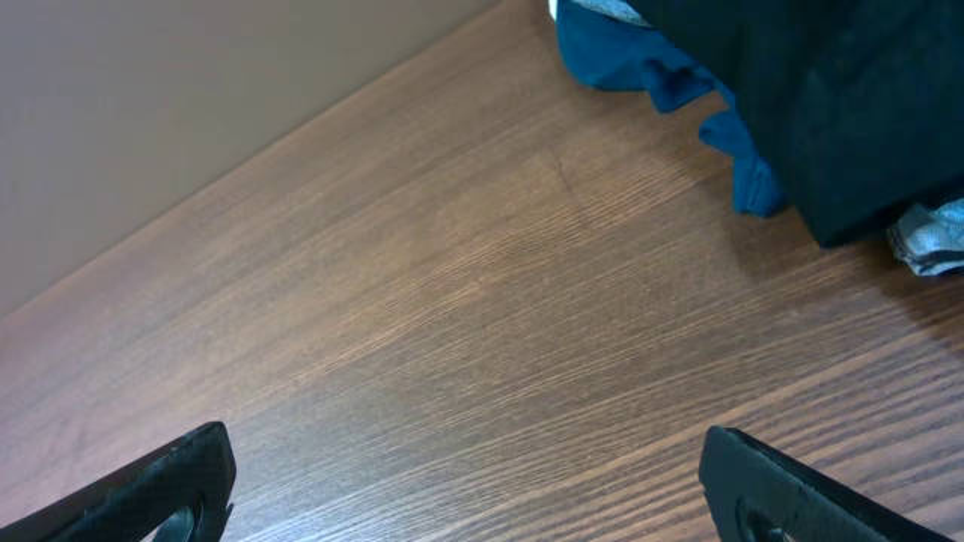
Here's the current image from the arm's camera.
In the gripper frame, the black garment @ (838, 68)'s up/down displacement from the approach line is 0.064 m up.
In the gripper frame, the fabric @ (925, 235)'s up/down displacement from the approach line is 0.008 m up.
Along the gripper's pointing direction, the fabric @ (925, 235) lies ahead of the fingertips by 0.098 m.
Seen from the camera, the black garment lies at a depth of 0.191 m.
To grasp the fabric @ (925, 235), the jaws have to slide right.
To center on the black garment, the arm must translate right.
